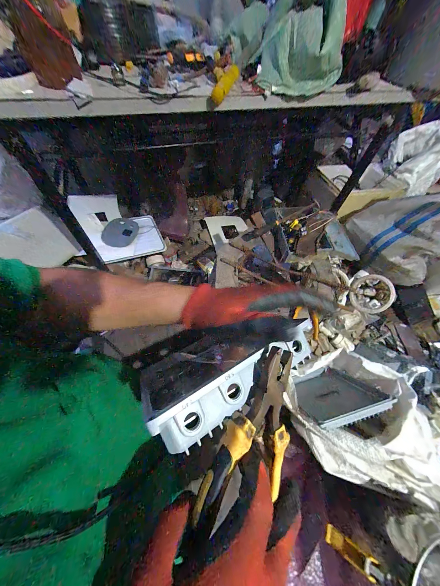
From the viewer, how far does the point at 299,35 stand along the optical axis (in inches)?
18.99

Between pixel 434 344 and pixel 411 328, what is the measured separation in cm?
10.0

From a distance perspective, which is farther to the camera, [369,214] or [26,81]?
[369,214]

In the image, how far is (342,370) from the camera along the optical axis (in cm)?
70.0

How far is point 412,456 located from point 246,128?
0.972 metres

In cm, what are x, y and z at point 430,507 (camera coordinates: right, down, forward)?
(47.6, 48.5, 45.6)

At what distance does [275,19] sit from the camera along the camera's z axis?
0.539 m

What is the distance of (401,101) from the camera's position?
2.186ft

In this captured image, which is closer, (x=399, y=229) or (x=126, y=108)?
(x=126, y=108)

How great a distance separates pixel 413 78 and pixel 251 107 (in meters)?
0.546

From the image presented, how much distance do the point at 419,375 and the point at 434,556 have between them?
58.2cm

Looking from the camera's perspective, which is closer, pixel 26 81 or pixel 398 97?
pixel 26 81

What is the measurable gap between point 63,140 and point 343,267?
117.5 centimetres

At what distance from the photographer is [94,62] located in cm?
43.3

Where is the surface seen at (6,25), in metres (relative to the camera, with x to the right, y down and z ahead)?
(-0.357, -0.449, 0.338)

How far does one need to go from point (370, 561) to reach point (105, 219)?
1.362 meters

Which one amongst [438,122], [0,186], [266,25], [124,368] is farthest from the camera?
[438,122]

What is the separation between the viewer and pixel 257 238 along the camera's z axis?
0.709m

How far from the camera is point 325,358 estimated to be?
2.184ft

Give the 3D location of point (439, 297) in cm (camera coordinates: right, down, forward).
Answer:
(114.3, 2.3, 105.5)

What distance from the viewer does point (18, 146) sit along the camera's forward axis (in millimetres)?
433

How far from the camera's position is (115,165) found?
1.763ft

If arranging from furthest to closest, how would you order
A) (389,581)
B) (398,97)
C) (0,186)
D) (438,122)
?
(438,122)
(0,186)
(398,97)
(389,581)
